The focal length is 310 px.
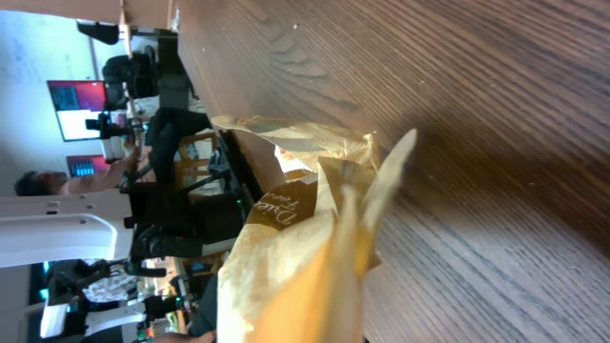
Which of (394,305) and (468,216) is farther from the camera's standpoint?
(394,305)

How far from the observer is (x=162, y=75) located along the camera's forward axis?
3424mm

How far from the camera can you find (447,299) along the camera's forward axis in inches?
7.70

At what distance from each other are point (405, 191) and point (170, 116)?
7.683 feet

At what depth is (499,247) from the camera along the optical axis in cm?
16.4

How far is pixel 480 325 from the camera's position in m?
0.178

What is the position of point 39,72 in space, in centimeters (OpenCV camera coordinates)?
(-268.4, -99.6, 312.7)

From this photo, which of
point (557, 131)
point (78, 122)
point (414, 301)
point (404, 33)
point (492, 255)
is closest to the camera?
point (557, 131)

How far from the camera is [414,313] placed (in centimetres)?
22.1

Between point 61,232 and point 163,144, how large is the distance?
2.102m

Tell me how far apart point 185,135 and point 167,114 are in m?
0.201

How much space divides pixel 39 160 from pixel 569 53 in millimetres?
4222

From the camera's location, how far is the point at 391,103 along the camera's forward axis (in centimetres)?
21.7

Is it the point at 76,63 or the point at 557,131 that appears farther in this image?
the point at 76,63

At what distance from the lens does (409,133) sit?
0.203 metres

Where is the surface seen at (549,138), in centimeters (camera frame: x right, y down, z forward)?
(11.3, -1.4, 14.0)

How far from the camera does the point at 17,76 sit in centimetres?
305.4
